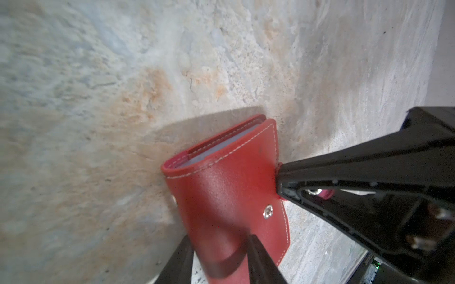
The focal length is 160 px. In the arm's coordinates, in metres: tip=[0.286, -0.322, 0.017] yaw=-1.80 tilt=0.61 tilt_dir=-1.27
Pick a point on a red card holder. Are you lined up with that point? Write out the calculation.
Red card holder: at (220, 175)
Going straight down, the gripper lands at: (218, 242)
Offset right in the picture ~ -0.003 m
Offset up in the picture ~ 0.040 m
Picture right, in the arm's axes = (cos(yaw), sin(yaw)) = (cos(-1.80), sin(-1.80)) = (-0.227, -0.974)
Picture up, in the arm's axes = (-sin(yaw), cos(yaw)) = (0.974, -0.227)
Move = offset right * picture right + offset up * picture up = -0.003 * (-0.227, -0.974) + 0.040 * (0.974, -0.227) = (0.040, -0.006) m
Target = tip + move = (0.286, -0.322) + (0.040, -0.006) = (0.326, -0.328) m
Length of the move = sqrt(0.040**2 + (-0.006)**2) = 0.040 m
Lined up (within 0.02 m)? 0.040 >= 0.02, so no
